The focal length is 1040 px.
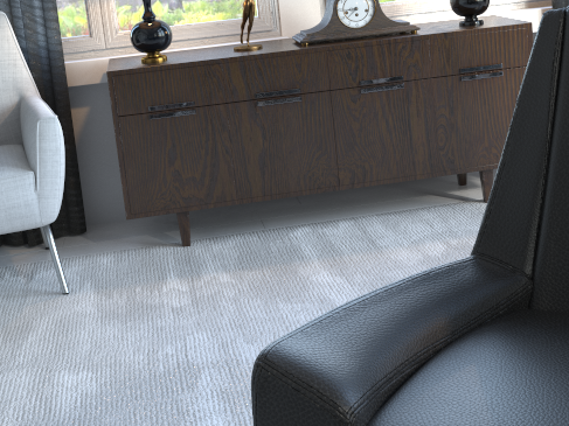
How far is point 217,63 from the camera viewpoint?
10.7 feet

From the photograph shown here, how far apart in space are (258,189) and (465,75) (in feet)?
2.56

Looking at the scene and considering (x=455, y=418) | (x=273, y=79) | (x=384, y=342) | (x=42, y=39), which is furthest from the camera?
(x=42, y=39)

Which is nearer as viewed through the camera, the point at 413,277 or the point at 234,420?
the point at 413,277

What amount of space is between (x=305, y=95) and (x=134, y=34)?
22.8 inches

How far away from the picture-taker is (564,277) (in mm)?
1679

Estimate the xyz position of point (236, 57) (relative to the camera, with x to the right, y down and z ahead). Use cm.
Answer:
(-15, -49, 326)

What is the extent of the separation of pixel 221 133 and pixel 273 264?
0.47m

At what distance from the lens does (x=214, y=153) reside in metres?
3.33

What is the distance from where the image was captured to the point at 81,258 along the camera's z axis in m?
3.42

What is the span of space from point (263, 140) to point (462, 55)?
71 centimetres

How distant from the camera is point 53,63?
3.53 metres

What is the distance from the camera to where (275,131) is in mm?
3341

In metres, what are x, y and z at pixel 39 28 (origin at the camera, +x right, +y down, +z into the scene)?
(-0.84, -0.63, 3.53)

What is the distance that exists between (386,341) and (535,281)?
1.14 ft

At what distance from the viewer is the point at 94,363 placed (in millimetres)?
2559

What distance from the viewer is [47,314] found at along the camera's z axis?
2.95m

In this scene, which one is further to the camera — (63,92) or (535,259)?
(63,92)

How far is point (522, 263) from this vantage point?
5.58ft

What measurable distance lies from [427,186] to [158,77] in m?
1.17

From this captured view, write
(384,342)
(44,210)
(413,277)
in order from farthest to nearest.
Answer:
(44,210) > (413,277) > (384,342)

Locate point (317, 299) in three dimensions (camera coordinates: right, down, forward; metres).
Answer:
(0.09, 0.23, 2.82)
